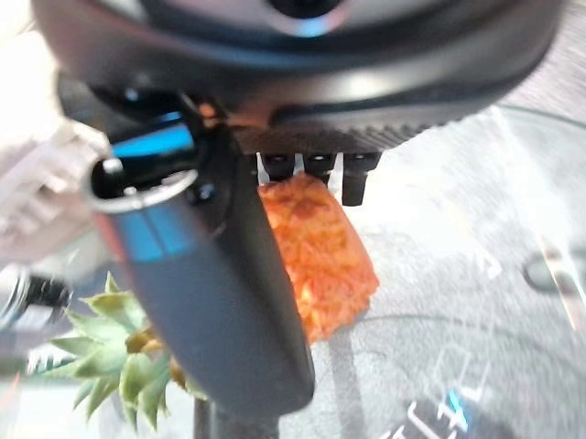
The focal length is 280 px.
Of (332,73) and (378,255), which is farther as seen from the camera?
(378,255)

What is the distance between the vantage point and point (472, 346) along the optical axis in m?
0.156

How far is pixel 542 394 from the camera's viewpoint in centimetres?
13.6

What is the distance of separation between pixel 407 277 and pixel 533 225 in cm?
7.7

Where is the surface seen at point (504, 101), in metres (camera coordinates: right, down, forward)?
(0.150, -0.089, 0.193)

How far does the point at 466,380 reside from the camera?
15.2 cm

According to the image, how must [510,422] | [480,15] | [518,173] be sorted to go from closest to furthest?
[480,15]
[510,422]
[518,173]

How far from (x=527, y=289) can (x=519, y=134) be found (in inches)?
4.01

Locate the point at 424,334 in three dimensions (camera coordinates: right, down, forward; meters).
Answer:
(0.081, 0.064, 0.169)

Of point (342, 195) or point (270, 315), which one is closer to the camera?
point (270, 315)

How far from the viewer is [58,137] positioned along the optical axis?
419 millimetres

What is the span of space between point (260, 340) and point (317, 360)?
0.144 m

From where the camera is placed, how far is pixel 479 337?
0.512 feet

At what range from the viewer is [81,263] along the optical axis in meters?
0.357

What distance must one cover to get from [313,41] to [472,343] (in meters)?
0.179

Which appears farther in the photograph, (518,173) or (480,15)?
(518,173)

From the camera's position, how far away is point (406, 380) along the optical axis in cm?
16.5

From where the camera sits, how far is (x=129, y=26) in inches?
1.48

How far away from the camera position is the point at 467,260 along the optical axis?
0.172m

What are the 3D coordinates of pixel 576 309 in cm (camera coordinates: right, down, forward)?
(14.9, 4.2, 14.3)

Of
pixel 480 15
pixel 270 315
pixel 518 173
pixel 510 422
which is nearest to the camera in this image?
pixel 480 15

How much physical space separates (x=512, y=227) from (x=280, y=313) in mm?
170

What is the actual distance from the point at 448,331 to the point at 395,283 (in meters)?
0.040
